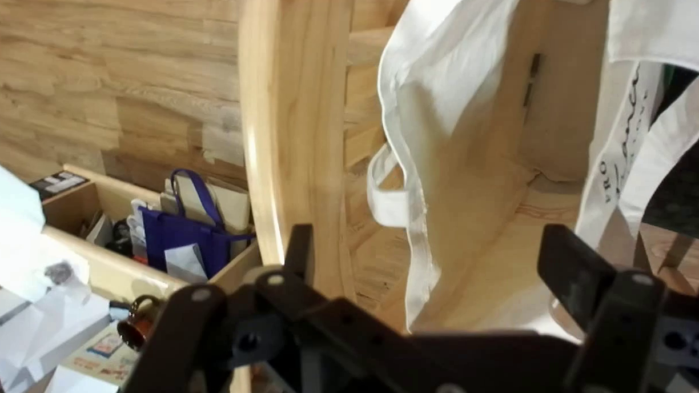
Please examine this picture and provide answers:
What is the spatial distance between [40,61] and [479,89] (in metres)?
1.832

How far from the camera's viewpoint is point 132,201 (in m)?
1.486

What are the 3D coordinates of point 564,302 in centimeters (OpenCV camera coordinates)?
(7.3, 3.6, 14.2)

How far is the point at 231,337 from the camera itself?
0.111 m

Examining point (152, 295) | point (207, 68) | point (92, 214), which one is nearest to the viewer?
point (152, 295)

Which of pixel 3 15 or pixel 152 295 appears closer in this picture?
pixel 152 295

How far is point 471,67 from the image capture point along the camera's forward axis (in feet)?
1.312

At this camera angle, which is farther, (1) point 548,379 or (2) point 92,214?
(2) point 92,214

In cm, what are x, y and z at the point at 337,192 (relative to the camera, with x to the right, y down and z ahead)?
(-0.8, -0.2, 27.7)

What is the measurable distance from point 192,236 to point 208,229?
0.213ft

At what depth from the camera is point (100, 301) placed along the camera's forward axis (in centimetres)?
123.4

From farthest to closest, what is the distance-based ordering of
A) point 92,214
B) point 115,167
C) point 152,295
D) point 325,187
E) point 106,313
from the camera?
point 115,167, point 92,214, point 106,313, point 152,295, point 325,187

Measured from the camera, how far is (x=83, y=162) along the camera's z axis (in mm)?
1778

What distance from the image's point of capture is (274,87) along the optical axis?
0.203m

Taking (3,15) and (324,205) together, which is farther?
(3,15)

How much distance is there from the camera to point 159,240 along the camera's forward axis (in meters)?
1.404

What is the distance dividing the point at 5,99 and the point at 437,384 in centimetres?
234.2

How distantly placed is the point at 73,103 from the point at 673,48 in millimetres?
1937

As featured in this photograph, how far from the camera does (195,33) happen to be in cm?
133.6

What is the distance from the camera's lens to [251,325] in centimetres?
11.2

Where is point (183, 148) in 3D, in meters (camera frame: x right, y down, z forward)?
(-0.610, -0.177, 1.538)

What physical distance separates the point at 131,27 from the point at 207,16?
31.3cm

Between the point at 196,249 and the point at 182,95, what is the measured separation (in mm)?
539
